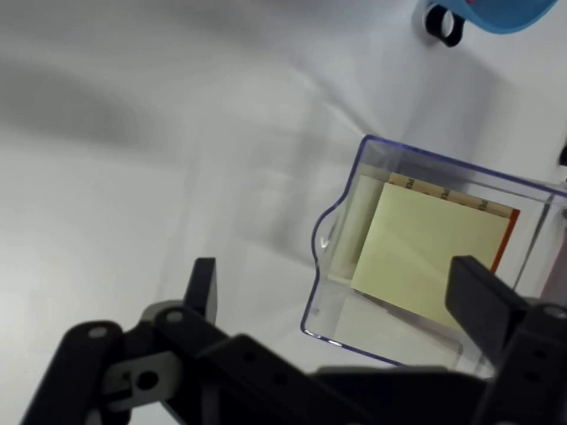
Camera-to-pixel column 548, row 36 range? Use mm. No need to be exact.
405 mm

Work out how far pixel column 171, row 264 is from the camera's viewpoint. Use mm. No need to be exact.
223 mm

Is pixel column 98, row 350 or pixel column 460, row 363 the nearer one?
pixel column 98, row 350

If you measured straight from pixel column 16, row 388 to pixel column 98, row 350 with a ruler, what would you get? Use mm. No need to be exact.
132 mm

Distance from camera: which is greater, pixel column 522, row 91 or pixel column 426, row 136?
pixel column 522, row 91

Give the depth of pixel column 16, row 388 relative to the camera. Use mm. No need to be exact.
190 mm

